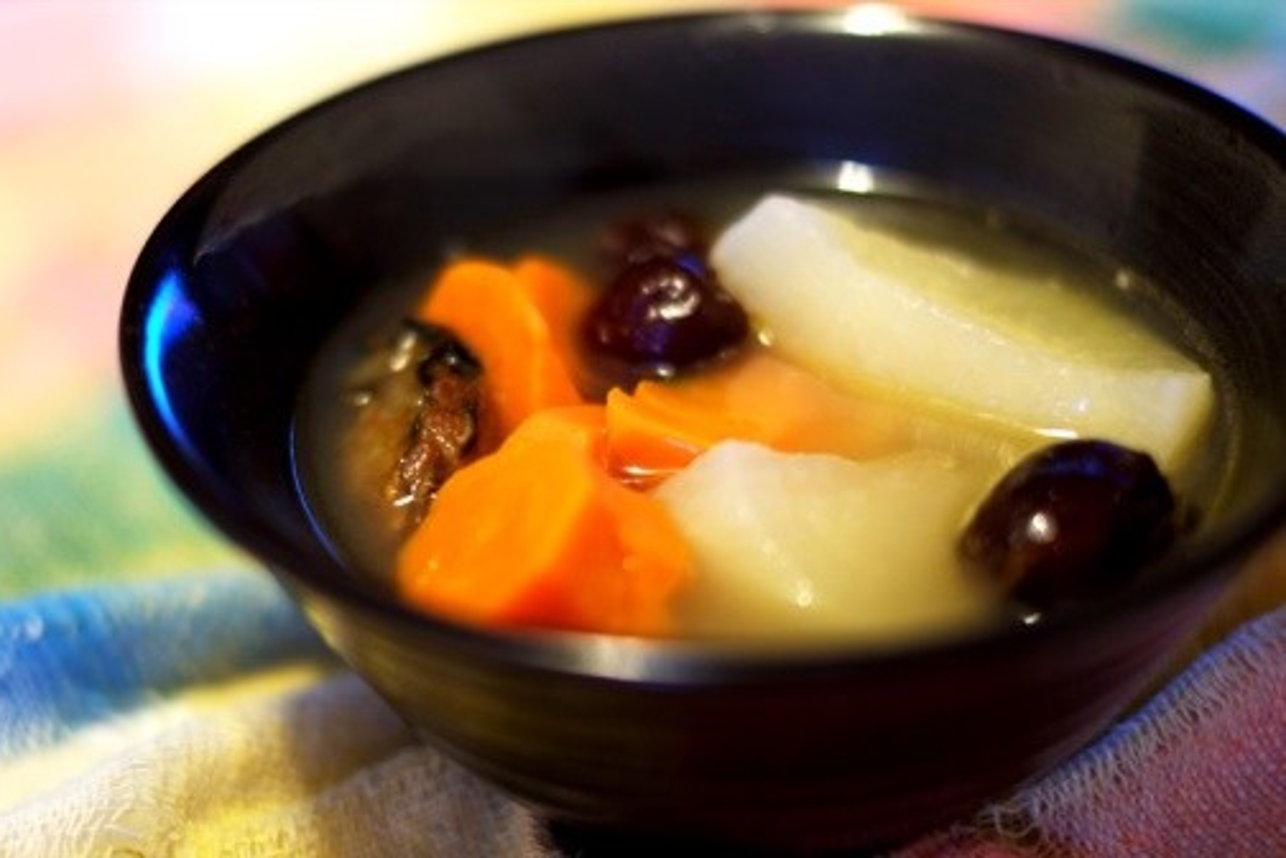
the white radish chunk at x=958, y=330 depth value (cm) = 27
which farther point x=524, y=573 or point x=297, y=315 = point x=297, y=315
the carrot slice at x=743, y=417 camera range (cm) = 26
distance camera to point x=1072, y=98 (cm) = 29
